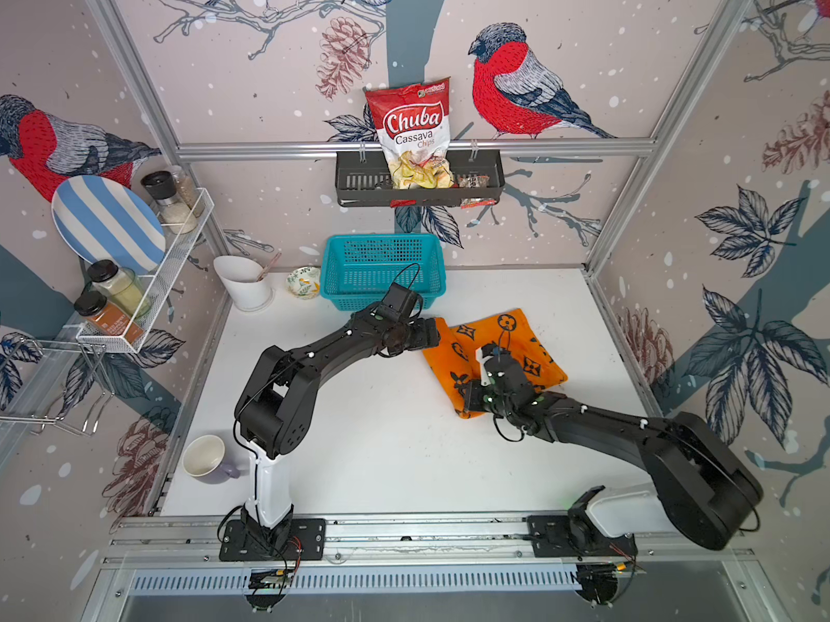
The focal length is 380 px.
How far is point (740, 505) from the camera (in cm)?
43.2
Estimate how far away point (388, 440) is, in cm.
87.9
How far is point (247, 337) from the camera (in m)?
1.08
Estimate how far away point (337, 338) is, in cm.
61.5
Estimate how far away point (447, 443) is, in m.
0.88
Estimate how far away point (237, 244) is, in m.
1.21
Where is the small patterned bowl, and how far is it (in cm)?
(304, 283), 118.9 cm
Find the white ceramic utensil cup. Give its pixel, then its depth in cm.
(245, 279), 110.8 cm
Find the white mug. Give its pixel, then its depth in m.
(204, 455), 0.776 m
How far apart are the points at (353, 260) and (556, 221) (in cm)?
65.6
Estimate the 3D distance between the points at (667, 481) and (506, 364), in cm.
30.2
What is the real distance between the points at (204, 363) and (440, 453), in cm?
70.4
